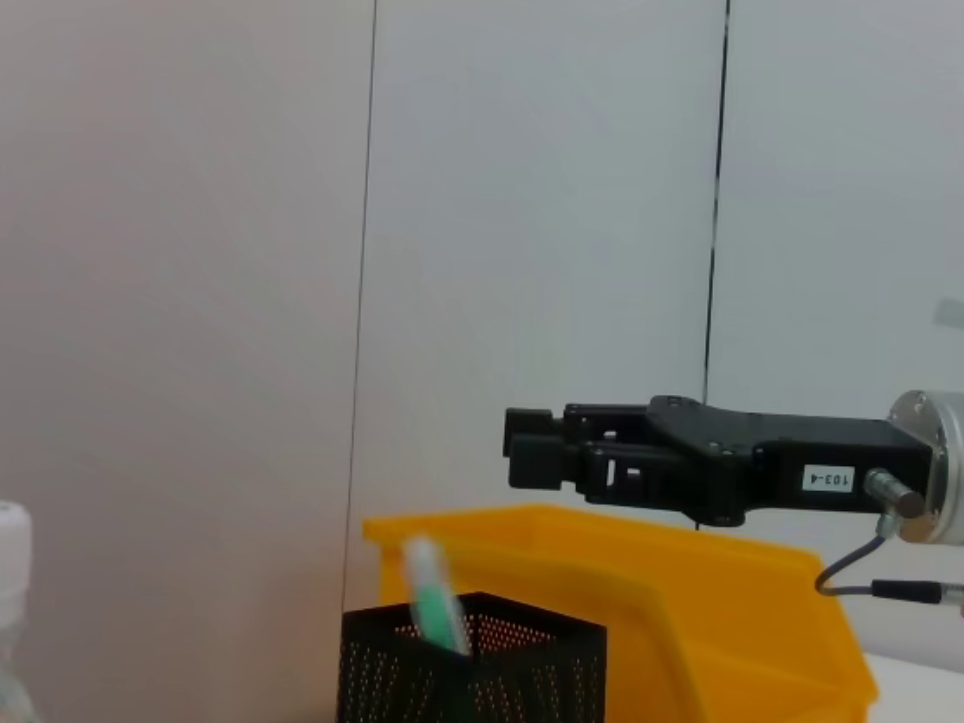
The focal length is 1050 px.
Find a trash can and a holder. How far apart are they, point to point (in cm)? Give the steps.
Trash can: pixel (727, 640), depth ≈ 53.4 cm
Holder: pixel (468, 696), depth ≈ 34.0 cm
Difference in the image plane ≈ 13.0 cm
Depth difference = 53.4 − 34.0 = 19.4 cm
Distance = √(difference in the image plane² + depth difference²) = √(13.0² + 19.4²) = 23.4 cm
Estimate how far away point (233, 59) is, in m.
0.528
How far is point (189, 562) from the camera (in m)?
0.523
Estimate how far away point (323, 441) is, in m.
0.584
